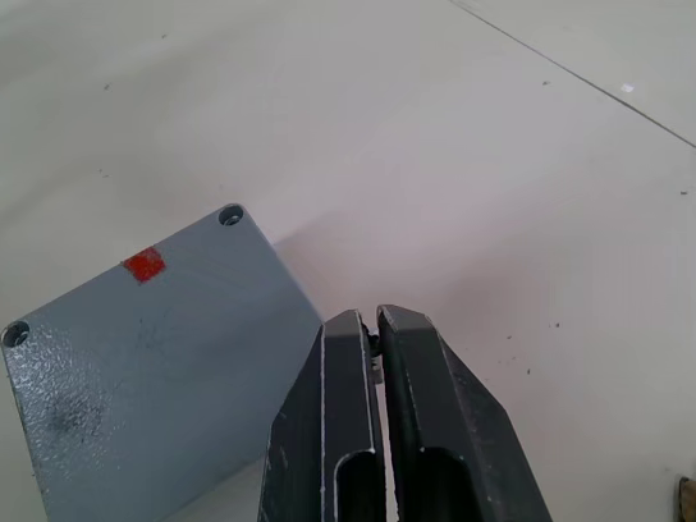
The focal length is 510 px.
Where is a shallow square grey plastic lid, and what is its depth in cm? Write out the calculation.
Position in the image: (154, 374)
Edge pixels: (32, 460), (294, 282)
Apparent span = √((294 - 32)² + (460 - 282)²) = 317 px
Actual span ≈ 7.1 cm
Distance from the camera = focal length × actual span / apparent span = 510 × 7.1 / 317 = 11.4 cm
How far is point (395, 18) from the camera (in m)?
0.273
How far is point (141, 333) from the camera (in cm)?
12.2
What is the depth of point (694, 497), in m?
0.136
